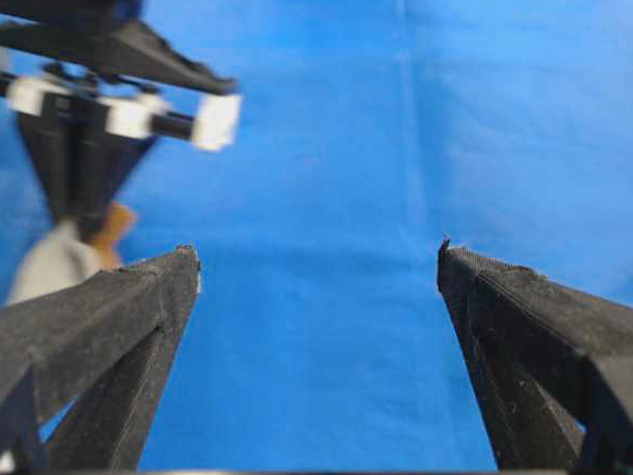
Q: Quick one: point (455, 341) or point (353, 175), which is farther out from the camera?
A: point (353, 175)
Q: Quick one: point (145, 315) or point (433, 216), which is farther out from the camera?
A: point (433, 216)
Q: Quick one: point (177, 43) or point (370, 354), which is farther out from the camera?
A: point (177, 43)
Q: Tell me the distance from the viewpoint to point (301, 330). A rough figure will do.
A: about 16in
Q: What is the Euclidean distance between point (353, 175) and point (301, 330)? A rough figure will do.
A: about 5in
Q: Not the pixel distance, the real one: how far is point (433, 216) from point (145, 315)? A rough figure will do.
A: about 13in
